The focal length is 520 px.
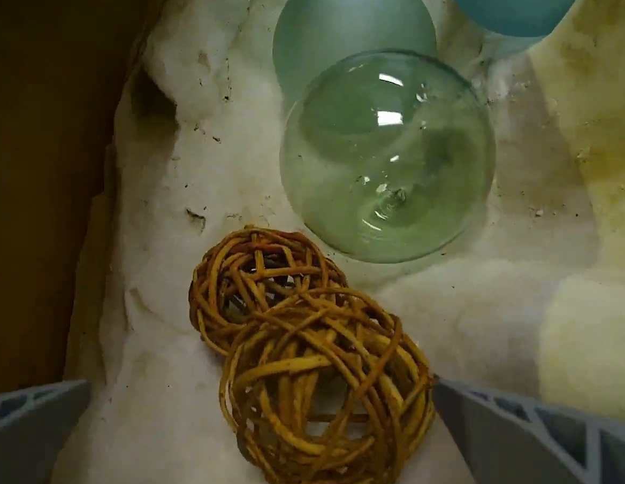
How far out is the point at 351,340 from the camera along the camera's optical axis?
0.185 metres

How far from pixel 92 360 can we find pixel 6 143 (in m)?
0.167

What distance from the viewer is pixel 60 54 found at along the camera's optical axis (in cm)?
37.1

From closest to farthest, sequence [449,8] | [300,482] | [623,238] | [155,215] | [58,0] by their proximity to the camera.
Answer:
[300,482] < [623,238] < [155,215] < [449,8] < [58,0]

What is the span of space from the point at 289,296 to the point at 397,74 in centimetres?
10.9

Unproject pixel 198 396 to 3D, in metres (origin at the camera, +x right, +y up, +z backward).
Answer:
(-0.056, -0.079, -0.257)

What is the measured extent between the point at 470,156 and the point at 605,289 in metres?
0.115

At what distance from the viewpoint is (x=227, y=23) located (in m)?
0.355

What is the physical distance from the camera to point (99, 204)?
0.330 metres

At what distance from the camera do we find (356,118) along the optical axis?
0.236m

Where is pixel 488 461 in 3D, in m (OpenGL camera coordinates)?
(0.033, -0.040, -0.094)

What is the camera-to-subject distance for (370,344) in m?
0.185

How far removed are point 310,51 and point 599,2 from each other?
15.7cm

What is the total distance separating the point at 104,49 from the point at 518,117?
1.044ft

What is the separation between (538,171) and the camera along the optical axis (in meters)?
0.257

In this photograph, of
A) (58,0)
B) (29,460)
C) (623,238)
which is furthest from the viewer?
(58,0)

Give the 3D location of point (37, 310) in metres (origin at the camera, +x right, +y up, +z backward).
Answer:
(-0.174, -0.044, -0.309)

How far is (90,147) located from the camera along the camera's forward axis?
0.367 m

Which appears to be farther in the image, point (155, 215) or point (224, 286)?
point (155, 215)

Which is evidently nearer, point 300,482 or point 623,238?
point 300,482

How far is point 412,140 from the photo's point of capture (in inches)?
9.30

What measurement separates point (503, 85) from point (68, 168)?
28.5cm

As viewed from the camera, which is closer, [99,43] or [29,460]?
[29,460]
